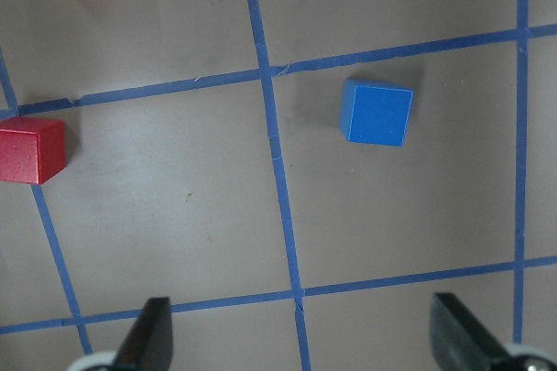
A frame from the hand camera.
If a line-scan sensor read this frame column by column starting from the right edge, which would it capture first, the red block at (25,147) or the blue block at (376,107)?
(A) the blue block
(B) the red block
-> A
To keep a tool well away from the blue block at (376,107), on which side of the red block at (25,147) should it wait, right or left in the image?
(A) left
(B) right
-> A
